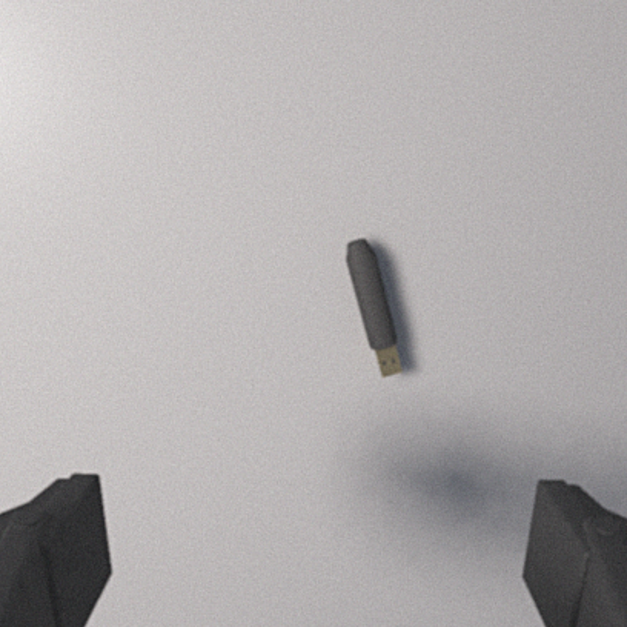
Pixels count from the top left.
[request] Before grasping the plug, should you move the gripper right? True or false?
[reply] True.
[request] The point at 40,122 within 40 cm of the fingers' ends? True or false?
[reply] True.
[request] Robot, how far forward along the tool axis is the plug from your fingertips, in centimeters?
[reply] 9 cm.
